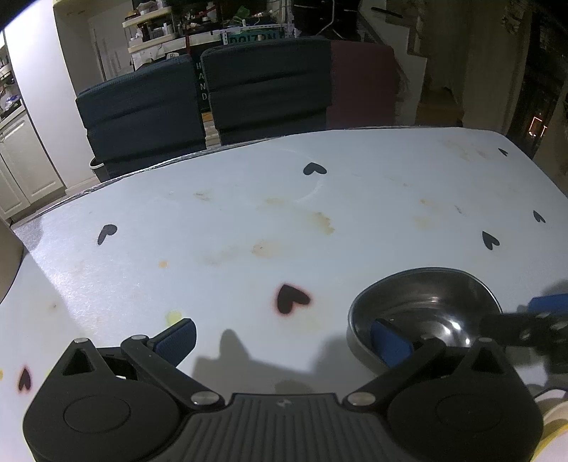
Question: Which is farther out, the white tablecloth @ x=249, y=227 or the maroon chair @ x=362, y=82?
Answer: That would be the maroon chair.

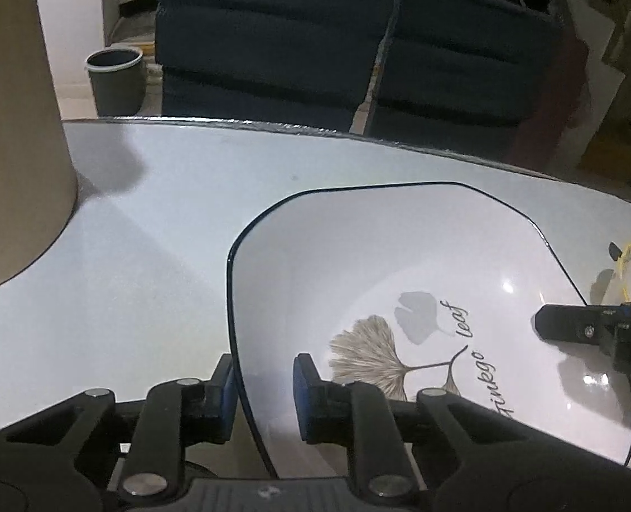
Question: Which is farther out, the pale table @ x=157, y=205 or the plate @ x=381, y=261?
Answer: That would be the pale table.

